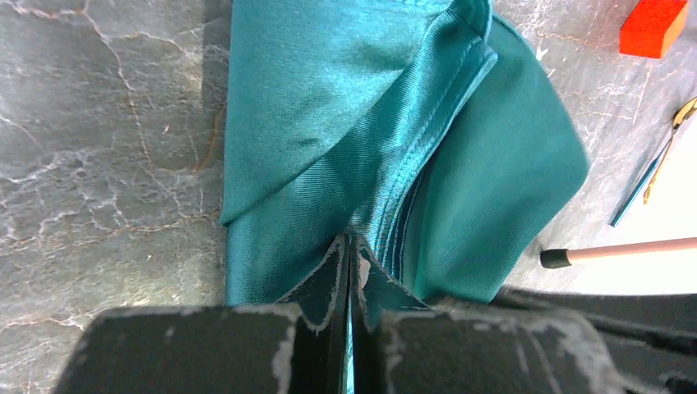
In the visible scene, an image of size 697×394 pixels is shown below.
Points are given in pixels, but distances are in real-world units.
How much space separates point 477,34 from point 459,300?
101 mm

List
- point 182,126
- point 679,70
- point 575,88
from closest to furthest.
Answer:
1. point 182,126
2. point 575,88
3. point 679,70

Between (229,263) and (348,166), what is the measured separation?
2.07 inches

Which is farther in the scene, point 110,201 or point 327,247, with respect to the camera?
point 327,247

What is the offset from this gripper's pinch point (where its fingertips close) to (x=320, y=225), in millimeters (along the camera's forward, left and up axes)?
(-19, 10, 9)

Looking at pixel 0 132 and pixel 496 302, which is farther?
pixel 496 302

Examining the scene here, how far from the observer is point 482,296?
0.132 m

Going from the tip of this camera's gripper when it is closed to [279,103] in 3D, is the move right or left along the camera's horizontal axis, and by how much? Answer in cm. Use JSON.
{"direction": "left", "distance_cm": 2.0}

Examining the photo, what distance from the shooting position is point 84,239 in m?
0.090

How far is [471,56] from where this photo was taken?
13.5cm

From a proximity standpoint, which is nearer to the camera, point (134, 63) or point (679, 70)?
point (134, 63)

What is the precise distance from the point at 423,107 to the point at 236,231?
0.082 meters

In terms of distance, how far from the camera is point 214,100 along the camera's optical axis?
0.095 metres

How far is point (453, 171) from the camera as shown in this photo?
5.51 inches

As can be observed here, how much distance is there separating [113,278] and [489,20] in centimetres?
15.2

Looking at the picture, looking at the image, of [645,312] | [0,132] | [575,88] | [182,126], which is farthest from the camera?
[575,88]

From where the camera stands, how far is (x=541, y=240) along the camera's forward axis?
34.3 cm

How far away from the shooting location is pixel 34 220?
8.2cm

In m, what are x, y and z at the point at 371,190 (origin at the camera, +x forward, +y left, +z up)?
(0.139, -0.007, 0.003)

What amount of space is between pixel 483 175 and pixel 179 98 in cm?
10.9

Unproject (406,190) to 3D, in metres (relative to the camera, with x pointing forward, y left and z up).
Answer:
(0.147, -0.022, 0.003)

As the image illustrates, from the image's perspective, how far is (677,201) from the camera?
0.609 metres

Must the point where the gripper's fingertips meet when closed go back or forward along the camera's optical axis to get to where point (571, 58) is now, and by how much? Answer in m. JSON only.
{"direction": "forward", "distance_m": 0.063}

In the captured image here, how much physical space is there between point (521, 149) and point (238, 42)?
0.364 ft

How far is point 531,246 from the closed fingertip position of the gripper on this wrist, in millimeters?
251

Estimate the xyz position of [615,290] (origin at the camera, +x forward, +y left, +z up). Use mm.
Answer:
(660, -489, -173)

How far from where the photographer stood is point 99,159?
0.277 feet
